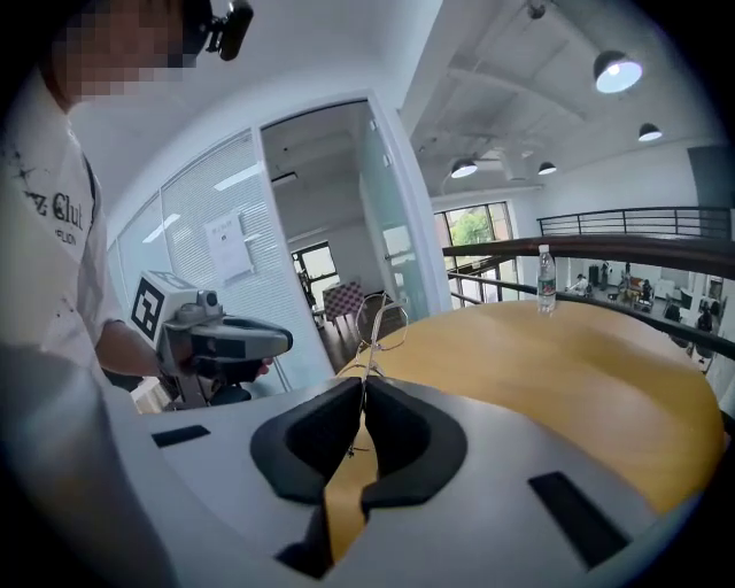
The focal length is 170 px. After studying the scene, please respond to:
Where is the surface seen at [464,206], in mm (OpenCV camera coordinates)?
(1833, -1634, 2880)

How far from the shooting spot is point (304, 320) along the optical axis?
948 mm

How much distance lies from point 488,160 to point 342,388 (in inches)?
127.24

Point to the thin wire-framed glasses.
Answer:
[385, 322]

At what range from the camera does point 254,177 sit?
74.1 cm

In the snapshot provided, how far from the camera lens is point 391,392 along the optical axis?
83 mm

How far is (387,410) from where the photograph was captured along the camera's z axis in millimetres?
81

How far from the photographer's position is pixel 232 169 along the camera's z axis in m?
0.710

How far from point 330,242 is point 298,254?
2.121ft

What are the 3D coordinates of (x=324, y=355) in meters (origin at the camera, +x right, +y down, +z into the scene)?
(-0.271, 0.392, 1.008)

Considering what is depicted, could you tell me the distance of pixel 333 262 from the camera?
291.1 centimetres

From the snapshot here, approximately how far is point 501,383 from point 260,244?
1.101 meters

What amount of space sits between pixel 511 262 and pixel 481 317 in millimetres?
3878

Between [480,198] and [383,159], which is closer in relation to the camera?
[383,159]

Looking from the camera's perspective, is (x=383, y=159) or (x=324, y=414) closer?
(x=324, y=414)

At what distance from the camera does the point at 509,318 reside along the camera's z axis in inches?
17.07

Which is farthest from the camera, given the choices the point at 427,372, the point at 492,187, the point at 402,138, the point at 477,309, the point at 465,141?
the point at 492,187

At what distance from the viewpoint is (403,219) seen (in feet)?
3.281

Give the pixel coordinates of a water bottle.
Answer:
(547, 278)
